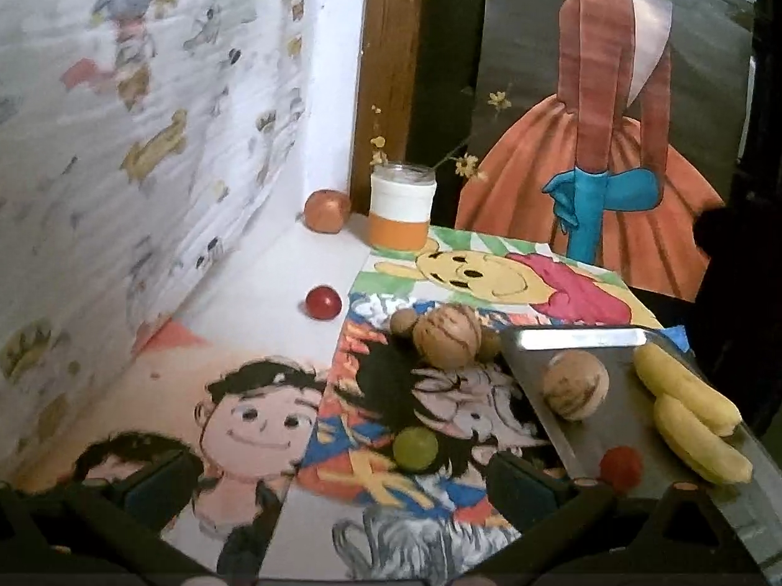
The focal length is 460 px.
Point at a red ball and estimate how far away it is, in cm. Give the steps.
Location: (323, 303)
Edge pixels: (306, 295), (340, 312)
Size in the image = sqrt((340 - 306)^2 + (312 - 295)^2) = 38 px
Real size: about 3.3 cm
Distance = focal length * real size / size in the image = 460 * 3.3 / 38 = 39.9 cm
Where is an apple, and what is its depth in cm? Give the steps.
Location: (327, 211)
Edge pixels: (304, 205), (348, 217)
Size in the image = sqrt((348 - 304)^2 + (217 - 205)^2) = 46 px
Real size: about 6.2 cm
Distance = focal length * real size / size in the image = 460 * 6.2 / 46 = 62.0 cm
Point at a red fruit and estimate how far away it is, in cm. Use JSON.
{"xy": [622, 464], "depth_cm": 24.3}
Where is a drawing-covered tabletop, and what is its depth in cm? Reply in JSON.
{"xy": [261, 342], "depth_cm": 37.2}
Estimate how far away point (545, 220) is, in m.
0.817
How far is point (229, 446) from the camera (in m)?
0.268
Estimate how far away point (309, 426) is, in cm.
29.0
